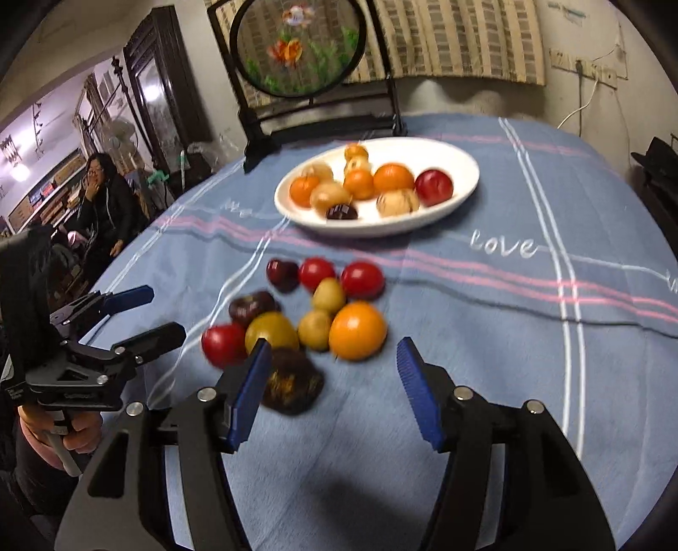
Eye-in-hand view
> Tell me how far into the scene the white oval plate at column 468, row 176 sits, measured from the camera. Measure in millimeters.
253
> Could you estimate how far the spot at column 342, row 284 is from the camera? Measure in millimeters.
199
> How far from the camera would you say the spot at column 229, row 431 is? Measure in millimeters.
61
> Estimate the distance from the camera to the spot at column 176, row 398. Measure in millimeters.
171
> Compute the norm of the vector from the white oval plate at column 468, row 176 to the spot at column 229, row 431. Measure in millimeters.
309
> Is the spot at column 275, row 449 less than 260 mm from the camera? Return a boolean.
True
> Tell me the distance from the viewpoint to the spot at column 262, row 61. Measure in millimeters.
395
